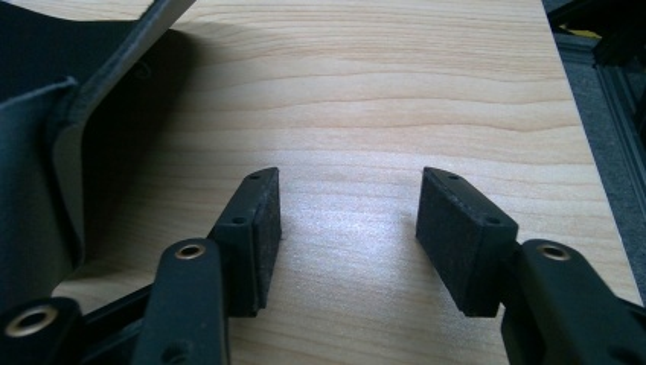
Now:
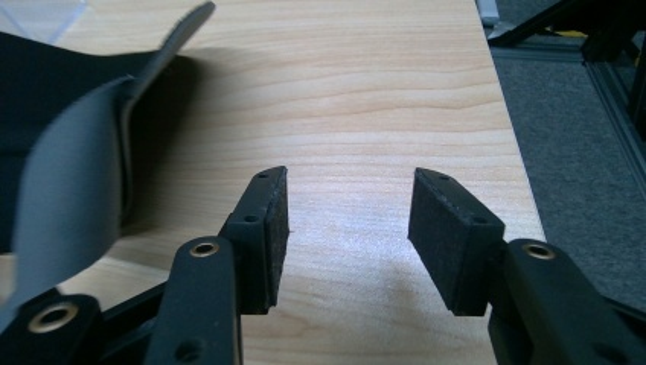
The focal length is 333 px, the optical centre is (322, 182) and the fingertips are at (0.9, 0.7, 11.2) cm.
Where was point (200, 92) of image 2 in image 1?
[195, 80]
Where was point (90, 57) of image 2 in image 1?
[59, 20]
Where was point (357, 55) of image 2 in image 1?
[396, 49]
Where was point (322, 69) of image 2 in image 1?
[352, 63]
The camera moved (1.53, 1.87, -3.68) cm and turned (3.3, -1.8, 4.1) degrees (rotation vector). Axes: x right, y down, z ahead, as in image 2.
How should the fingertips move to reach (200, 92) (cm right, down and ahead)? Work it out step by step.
Same point in image 1: (195, 80)
Lens distortion: small
Without the rotation = (195, 80) rotated by (-3.3, 1.8, -4.1) degrees = (203, 110)
Disparity in y = 110 - 92 = 18 px
Pixels from centre = 110 - 182 = -72 px
Depth = (focal length * move down - pixels from centre * move ahead) / disparity = (333 * 1.87 - (-72) * (-3.68)) / 18 = (622.71 - 264.96) / 18 = 357.75 / 18 = 19.9 cm
Right of the camera = (x - centre x) * depth / focal length = (200 - 322) * 19.9 / 333 = -7.3 cm
Down from the camera = (y - centre y) * depth / focal length = (92 - 182) * 19.9 / 333 = -5.4 cm
Offset = (right, down, depth) - fingertips = (-7.3, -5.4, 19.9) - (0.9, 0.7, 11.2) = (-8.2, -6.1, 8.7) cm
Would closing now pinch that exact spot? no
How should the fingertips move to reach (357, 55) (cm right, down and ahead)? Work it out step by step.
Same point in image 1: (396, 49)
Lens distortion: small
Without the rotation = (396, 49) rotated by (-3.3, 1.8, -4.1) degrees = (396, 65)
Disparity in x = 396 - 357 = 39 px
Pixels from centre = 396 - 322 = 74 px
Depth = (focal length * move right - pixels from centre * move ahead) / disparity = (333 * 1.53 - 74 * (-3.68)) / 39 = (509.49 - (-272.32)) / 39 = 781.81 / 39 = 20.0 cm
Right of the camera = (x - centre x) * depth / focal length = (357 - 322) * 20.0 / 333 = 2.1 cm
Down from the camera = (y - centre y) * depth / focal length = (55 - 182) * 20.0 / 333 = -7.6 cm
Offset = (right, down, depth) - fingertips = (2.1, -7.6, 20.0) - (0.9, 0.7, 11.2) = (1.2, -8.3, 8.8) cm
Would closing now pinch that exact spot? no
